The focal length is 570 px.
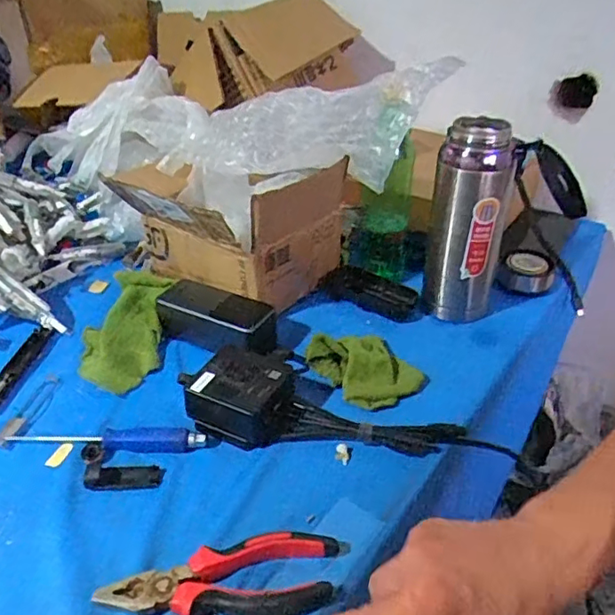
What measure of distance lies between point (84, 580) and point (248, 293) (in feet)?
1.042

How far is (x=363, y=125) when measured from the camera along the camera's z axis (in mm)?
615

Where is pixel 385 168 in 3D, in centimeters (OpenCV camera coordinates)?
(8.5, -15.3, 62.2)

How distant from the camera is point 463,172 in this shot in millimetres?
554

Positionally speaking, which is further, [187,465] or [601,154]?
[601,154]

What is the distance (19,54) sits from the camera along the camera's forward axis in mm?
1072

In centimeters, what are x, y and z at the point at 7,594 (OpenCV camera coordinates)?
(-20.9, 19.9, 39.9)

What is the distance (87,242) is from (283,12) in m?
0.497

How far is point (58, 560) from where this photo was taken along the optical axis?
16.49 inches

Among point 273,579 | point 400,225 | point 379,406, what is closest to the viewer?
point 273,579

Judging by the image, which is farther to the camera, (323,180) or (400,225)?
(400,225)

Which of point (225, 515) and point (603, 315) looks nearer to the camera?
point (225, 515)

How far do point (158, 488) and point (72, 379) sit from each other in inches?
6.80

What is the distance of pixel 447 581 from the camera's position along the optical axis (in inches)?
12.48

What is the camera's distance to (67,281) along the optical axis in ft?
2.396

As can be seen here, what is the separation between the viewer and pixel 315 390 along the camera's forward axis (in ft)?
1.833

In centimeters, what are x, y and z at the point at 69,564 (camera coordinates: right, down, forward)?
(-17.3, 18.7, 41.6)

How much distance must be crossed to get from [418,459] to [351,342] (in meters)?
0.149

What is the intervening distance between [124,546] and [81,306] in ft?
1.152

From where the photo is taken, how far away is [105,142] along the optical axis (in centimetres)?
81.0

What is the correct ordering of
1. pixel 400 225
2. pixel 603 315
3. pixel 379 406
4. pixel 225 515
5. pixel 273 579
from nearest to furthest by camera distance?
pixel 273 579 → pixel 225 515 → pixel 379 406 → pixel 400 225 → pixel 603 315

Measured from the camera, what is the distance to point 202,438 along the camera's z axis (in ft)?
1.650

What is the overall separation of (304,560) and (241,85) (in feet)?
2.055
